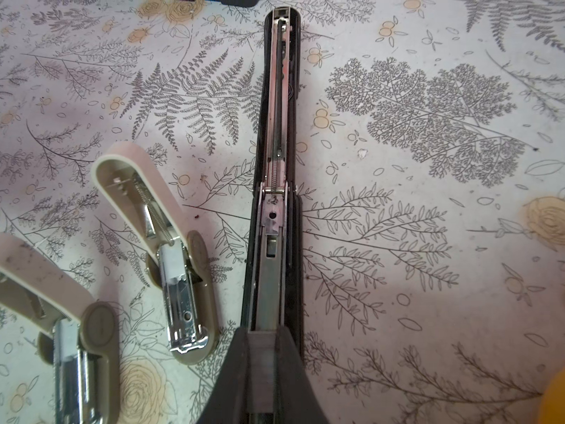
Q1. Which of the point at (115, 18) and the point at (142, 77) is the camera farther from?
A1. The point at (115, 18)

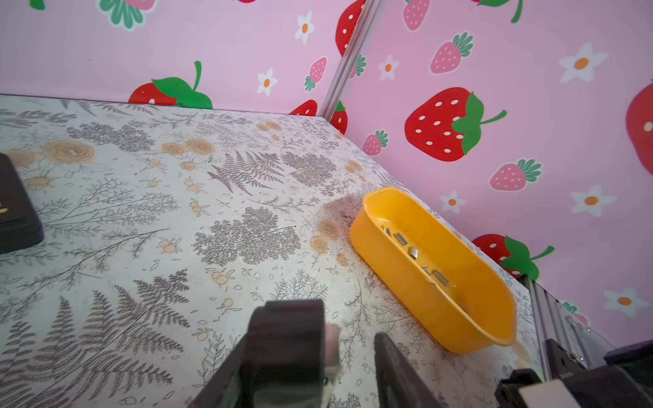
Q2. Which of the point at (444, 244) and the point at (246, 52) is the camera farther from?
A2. The point at (246, 52)

